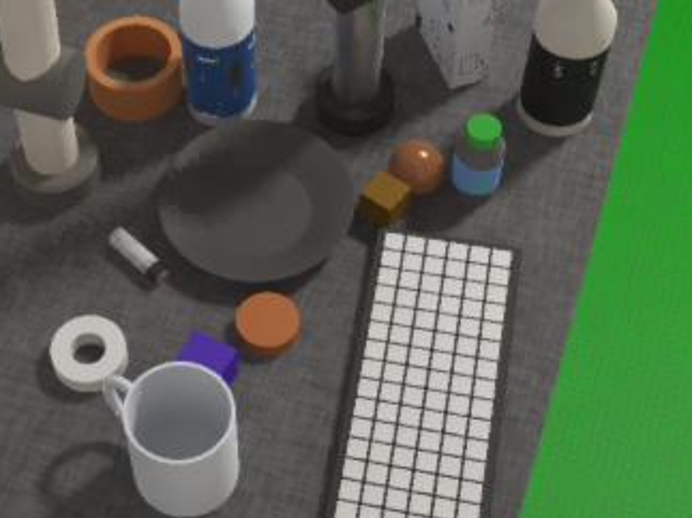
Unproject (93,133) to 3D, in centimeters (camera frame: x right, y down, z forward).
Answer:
(-24.8, -12.4, 142.2)

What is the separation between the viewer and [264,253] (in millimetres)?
1349

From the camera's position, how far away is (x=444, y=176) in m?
1.407

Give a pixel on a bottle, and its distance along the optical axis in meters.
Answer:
(217,41), 1.323 meters

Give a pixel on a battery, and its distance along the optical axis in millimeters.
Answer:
(140,255), 1326 millimeters

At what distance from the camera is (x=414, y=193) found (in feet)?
4.511

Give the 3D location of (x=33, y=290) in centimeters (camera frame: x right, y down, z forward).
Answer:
(-28.6, 3.0, 132.3)

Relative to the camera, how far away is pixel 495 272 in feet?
4.369

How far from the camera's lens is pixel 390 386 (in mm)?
1267

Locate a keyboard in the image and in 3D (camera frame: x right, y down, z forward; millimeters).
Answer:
(420,433), at (61, 145, 1248)

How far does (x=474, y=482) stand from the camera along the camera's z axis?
4.023 ft

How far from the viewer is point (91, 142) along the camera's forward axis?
1372 mm

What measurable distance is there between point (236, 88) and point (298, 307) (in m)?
0.224

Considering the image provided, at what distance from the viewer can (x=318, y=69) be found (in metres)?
1.474
